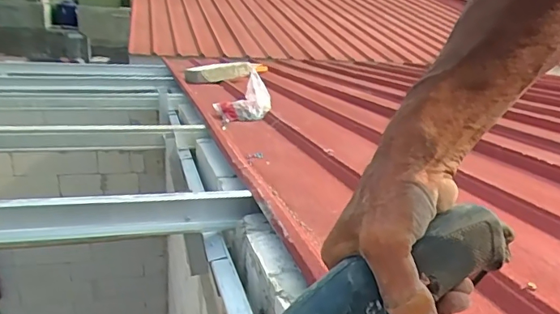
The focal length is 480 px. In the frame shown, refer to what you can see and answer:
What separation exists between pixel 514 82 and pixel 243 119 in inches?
59.90

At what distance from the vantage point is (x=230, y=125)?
66.67 inches

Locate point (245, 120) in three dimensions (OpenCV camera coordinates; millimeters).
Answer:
(-130, -134, 1802)

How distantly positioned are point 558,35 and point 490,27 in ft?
0.154

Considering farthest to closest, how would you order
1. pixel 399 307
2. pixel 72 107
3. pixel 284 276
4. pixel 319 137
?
1. pixel 72 107
2. pixel 319 137
3. pixel 284 276
4. pixel 399 307

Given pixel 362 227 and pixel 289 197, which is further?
pixel 289 197

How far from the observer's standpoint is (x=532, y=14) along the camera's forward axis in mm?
307

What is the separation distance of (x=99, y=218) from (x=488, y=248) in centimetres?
74.0

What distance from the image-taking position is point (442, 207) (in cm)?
31.2

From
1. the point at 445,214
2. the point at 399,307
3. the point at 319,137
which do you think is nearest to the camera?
the point at 399,307

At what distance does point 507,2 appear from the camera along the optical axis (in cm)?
30.9

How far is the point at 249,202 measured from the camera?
37.66 inches

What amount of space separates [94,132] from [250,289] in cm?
84.6

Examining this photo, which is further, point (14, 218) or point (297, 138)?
point (297, 138)

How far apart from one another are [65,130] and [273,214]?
0.879m

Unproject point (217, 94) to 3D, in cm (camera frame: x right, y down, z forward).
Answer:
(-37.4, -37.7, 290.3)

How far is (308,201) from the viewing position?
1000 mm

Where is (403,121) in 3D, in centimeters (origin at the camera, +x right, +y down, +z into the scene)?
(7.8, -2.2, 30.6)

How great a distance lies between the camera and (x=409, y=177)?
0.957 feet

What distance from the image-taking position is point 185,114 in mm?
2316

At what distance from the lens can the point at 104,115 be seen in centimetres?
227.9

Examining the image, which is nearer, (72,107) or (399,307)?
(399,307)

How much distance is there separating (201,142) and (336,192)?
2.154 feet
